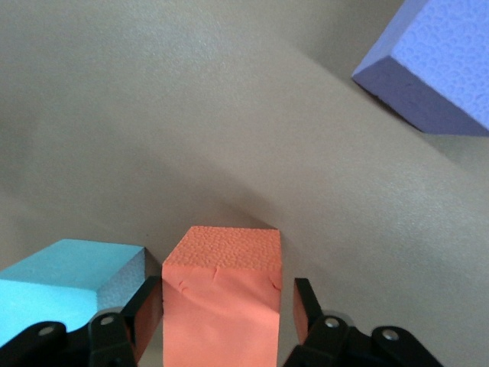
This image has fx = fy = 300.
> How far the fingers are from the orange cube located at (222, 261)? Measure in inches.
1.1
